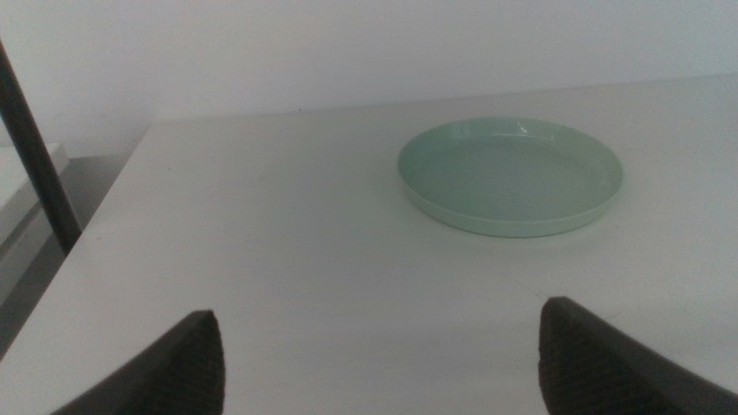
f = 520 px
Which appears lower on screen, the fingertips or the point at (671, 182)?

The fingertips are lower in the picture.

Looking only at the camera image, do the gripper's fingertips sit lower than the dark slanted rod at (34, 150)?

Yes.

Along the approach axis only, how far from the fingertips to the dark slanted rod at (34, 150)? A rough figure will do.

11 inches forward.

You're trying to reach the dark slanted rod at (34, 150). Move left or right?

From what I can see, left.

